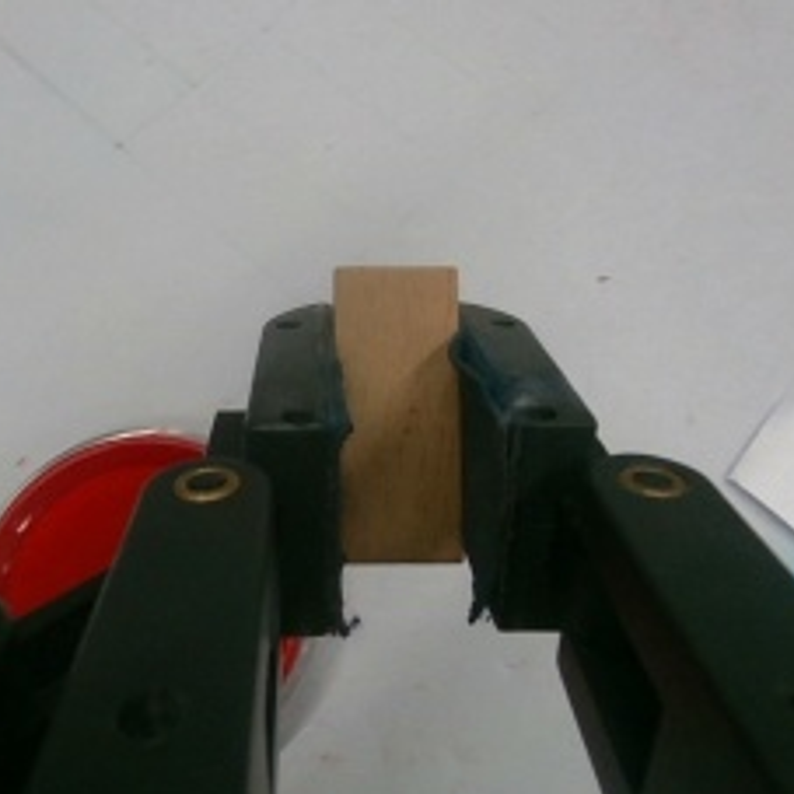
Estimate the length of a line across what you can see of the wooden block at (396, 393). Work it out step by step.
Real span ~ 3.9 cm
Opposite edges: (394, 270), (400, 560)
Span in pixels = sqrt((400 - 394)**2 + (560 - 270)**2) = 290 px
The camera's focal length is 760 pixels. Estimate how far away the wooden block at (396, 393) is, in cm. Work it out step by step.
Depth = focal length * real span / span in pixels = 760 * 3.9 / 290 = 10.2 cm
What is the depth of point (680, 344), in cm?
20.3
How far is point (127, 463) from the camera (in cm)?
18.1
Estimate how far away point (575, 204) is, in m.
0.216
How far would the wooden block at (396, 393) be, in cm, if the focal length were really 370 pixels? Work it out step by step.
Depth = focal length * real span / span in pixels = 370 * 3.9 / 290 = 5.0 cm
